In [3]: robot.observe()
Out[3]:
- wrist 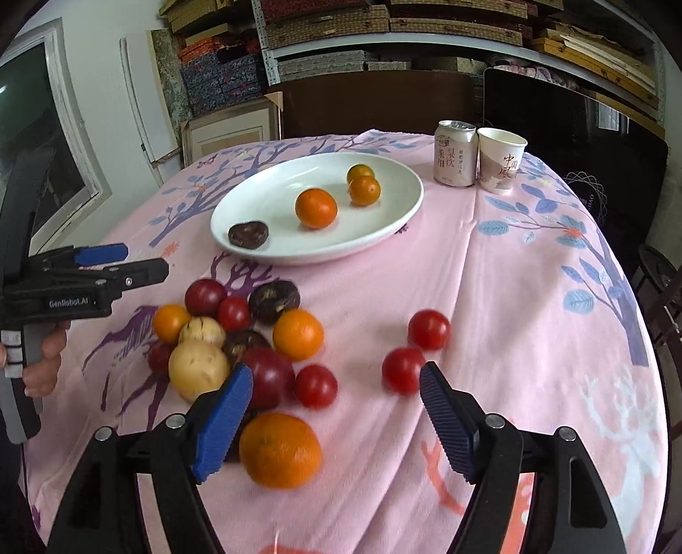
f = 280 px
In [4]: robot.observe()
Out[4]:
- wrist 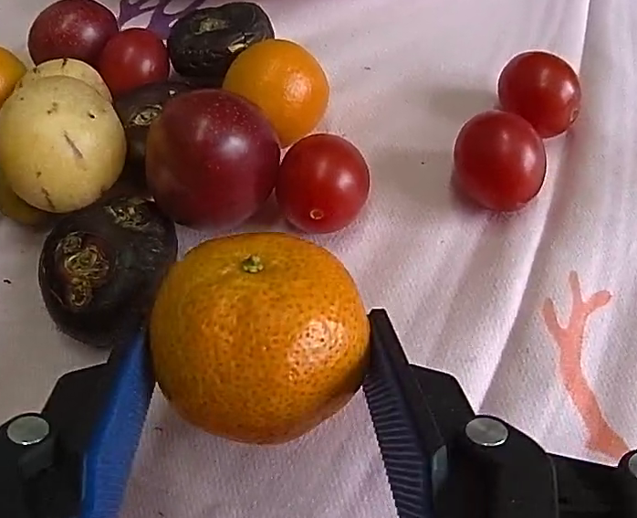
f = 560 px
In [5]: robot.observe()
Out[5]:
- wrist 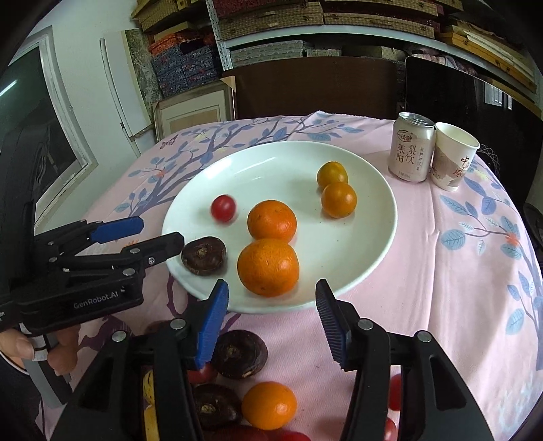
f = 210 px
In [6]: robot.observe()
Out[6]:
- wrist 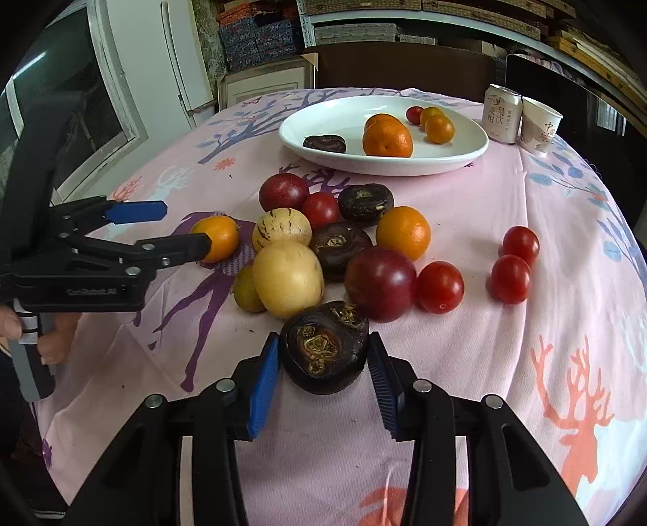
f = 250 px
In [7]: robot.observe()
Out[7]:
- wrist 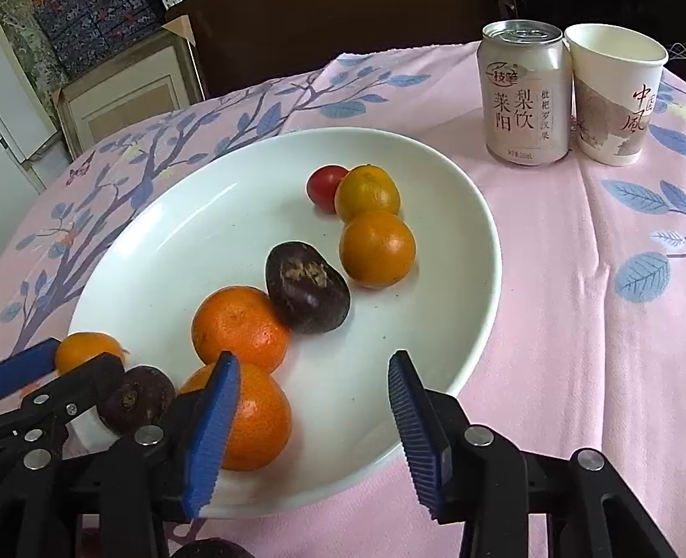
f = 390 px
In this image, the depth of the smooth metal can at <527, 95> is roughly twenty centimetres.
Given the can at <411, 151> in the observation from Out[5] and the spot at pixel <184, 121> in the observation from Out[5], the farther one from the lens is the spot at pixel <184, 121> in the observation from Out[5].
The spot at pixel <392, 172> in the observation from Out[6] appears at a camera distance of twenty centimetres.
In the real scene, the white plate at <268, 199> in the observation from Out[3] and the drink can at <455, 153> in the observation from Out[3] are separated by twenty-seven centimetres, point to point.
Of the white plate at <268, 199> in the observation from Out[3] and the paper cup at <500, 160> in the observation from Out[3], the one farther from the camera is the white plate.
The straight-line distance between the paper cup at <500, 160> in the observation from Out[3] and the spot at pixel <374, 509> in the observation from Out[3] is thirty-nine centimetres.
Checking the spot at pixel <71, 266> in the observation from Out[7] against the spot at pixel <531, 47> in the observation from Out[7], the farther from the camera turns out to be the spot at pixel <71, 266> in the observation from Out[7].
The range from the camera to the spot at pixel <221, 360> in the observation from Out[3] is sixteen centimetres.
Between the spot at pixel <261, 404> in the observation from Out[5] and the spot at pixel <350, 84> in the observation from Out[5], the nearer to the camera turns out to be the spot at pixel <261, 404> in the observation from Out[5].
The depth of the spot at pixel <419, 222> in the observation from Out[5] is twenty centimetres.
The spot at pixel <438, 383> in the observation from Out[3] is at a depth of nine centimetres.
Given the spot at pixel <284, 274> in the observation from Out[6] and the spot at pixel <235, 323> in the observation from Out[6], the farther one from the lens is the spot at pixel <235, 323> in the observation from Out[6].
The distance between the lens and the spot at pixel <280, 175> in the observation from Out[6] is eighteen centimetres.
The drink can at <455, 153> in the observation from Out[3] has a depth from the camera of thirty-two centimetres.
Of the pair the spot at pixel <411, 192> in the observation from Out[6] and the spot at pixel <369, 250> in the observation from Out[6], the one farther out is the spot at pixel <411, 192> in the observation from Out[6].
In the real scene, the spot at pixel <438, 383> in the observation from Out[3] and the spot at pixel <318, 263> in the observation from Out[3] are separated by nineteen centimetres, point to point.
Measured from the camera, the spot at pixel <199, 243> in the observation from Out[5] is nineteen centimetres away.
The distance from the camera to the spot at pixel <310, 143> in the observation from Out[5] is twenty-nine centimetres.
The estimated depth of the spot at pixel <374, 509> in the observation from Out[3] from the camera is eleven centimetres.
